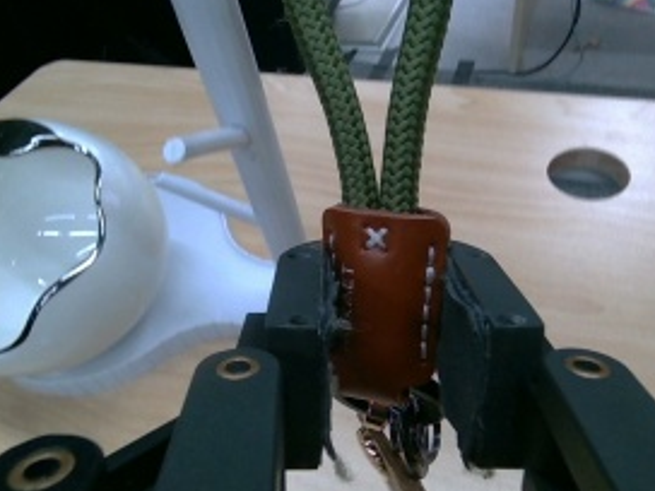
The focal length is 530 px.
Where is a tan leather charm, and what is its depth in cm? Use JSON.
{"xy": [386, 246], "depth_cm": 8.8}
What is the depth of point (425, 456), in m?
0.100
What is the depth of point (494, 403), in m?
0.076
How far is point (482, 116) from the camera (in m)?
0.390
